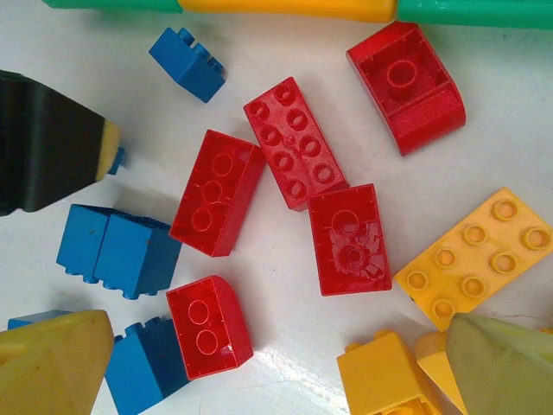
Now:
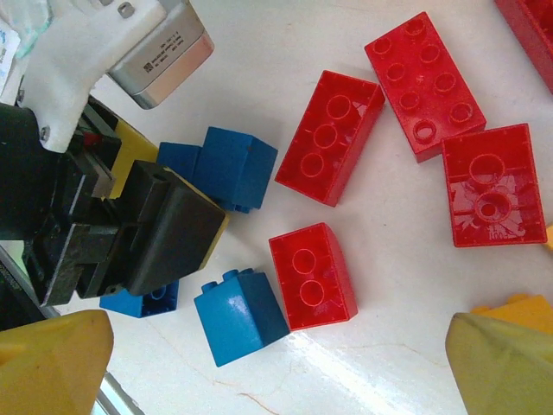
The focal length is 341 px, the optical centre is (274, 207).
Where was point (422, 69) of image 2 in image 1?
[290, 131]
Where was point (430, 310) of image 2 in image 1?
[315, 348]
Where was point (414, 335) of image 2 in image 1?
[303, 371]
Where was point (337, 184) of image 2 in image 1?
[225, 237]
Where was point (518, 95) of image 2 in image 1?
[376, 150]
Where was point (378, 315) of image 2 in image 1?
[272, 355]
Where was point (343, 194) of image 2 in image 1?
[237, 243]
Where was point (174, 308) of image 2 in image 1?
hidden
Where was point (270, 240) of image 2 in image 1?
[167, 293]
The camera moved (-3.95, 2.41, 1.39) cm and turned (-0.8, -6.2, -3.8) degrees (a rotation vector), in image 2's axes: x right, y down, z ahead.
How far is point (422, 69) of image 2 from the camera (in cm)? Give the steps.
In image 1: (290, 131)
Lens distortion: small
Corrected for the turn = (290, 131) rotated by (0.8, 6.2, 3.8) degrees = (333, 128)
Disparity in x = 333 - 422 = -89 px
Pixels from centre = 333 - 274 = 59 px
Depth = (focal length × move right - pixels from centre × move ahead) / disparity = (341 × (-3.95) - 59 × 1.39) / (-89) = (-1346.95 - 82.01) / (-89) = -1428.96 / (-89) = 16.1 cm
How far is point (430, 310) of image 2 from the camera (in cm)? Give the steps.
In image 1: (315, 348)
Lens distortion: small
Corrected for the turn = (315, 348) rotated by (0.8, 6.2, 3.8) degrees = (343, 349)
Disparity in x = 343 - 430 = -87 px
Pixels from centre = 343 - 274 = 69 px
Depth = (focal length × move right - pixels from centre × move ahead) / disparity = (341 × (-3.95) - 69 × 1.39) / (-87) = (-1346.95 - 95.91) / (-87) = -1442.86 / (-87) = 16.6 cm
